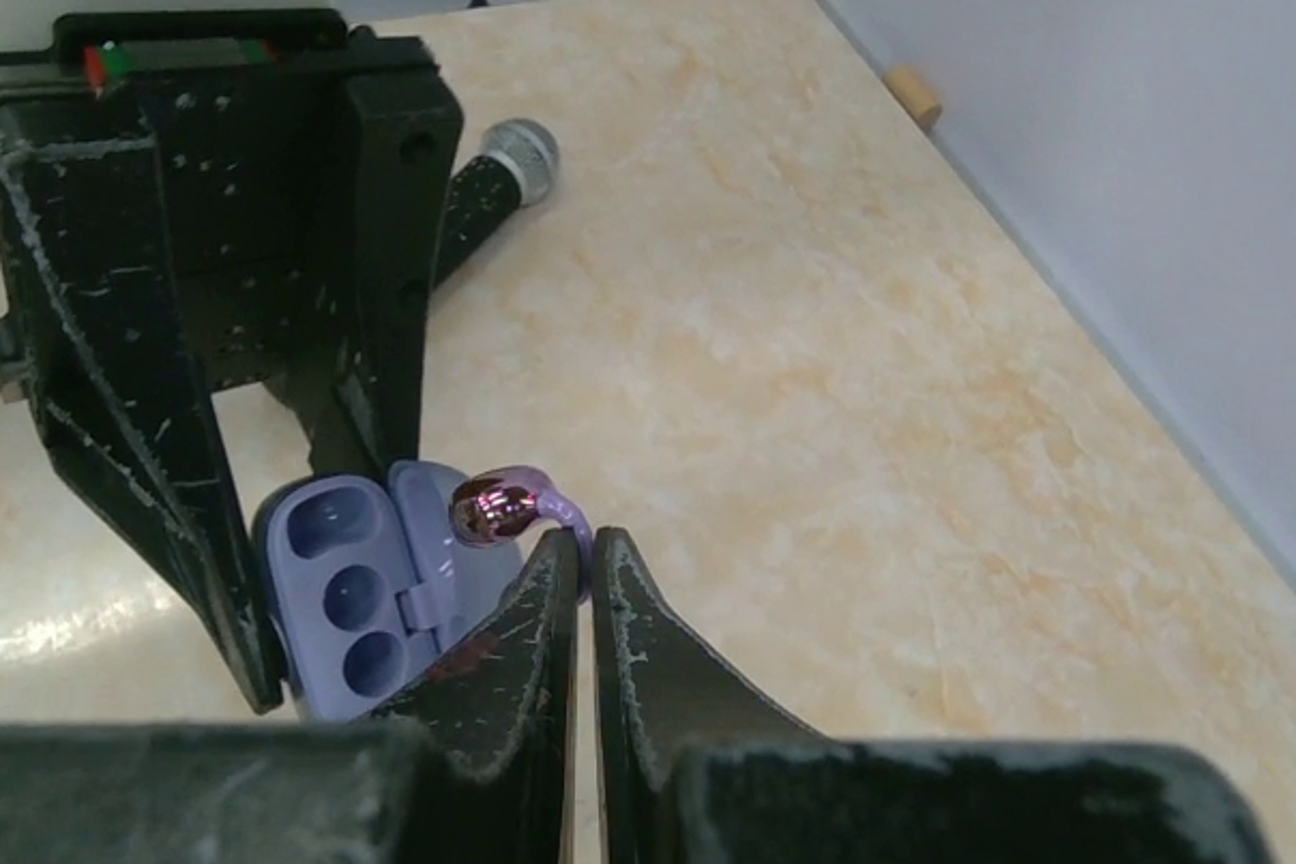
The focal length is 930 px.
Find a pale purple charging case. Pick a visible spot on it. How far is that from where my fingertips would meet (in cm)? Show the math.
Where the fingertips would meet: pixel (589, 550), depth ≈ 14.9 cm
Pale purple charging case: pixel (383, 588), depth ≈ 18.5 cm
Forward = object depth - fingertip depth = 18.5 - 14.9 = 3.6 cm
Right of the fingertips ≈ -4.2 cm
Down from the fingertips ≈ 1.3 cm
Straight-line distance = sqrt(forward^2 + right^2 + down^2) = sqrt(3.6^2 + (-4.2)^2 + 1.3^2) = 5.7 cm
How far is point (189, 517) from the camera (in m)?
0.175
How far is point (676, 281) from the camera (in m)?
0.578
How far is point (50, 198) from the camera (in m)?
0.139
